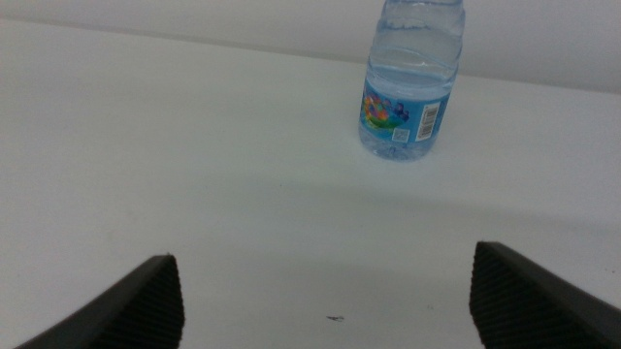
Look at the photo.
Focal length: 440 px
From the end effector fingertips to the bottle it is 0.252 m.
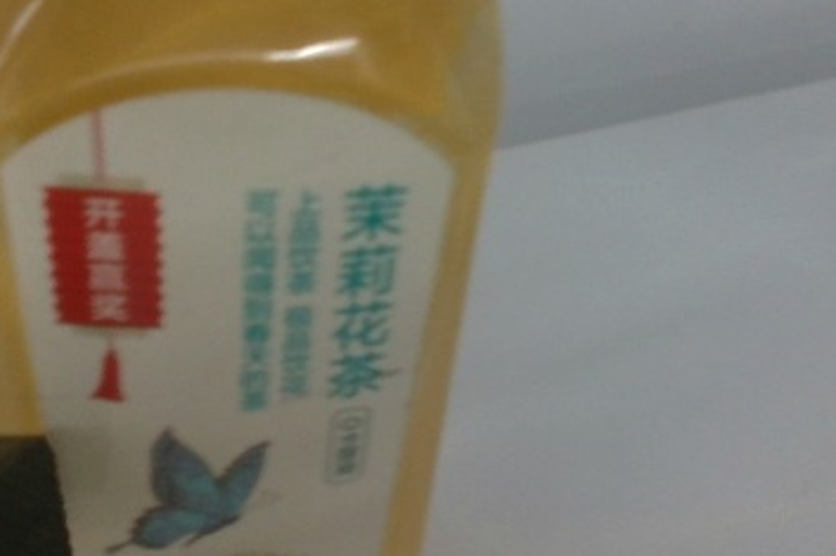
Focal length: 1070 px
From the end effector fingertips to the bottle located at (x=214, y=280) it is 0.038 m.
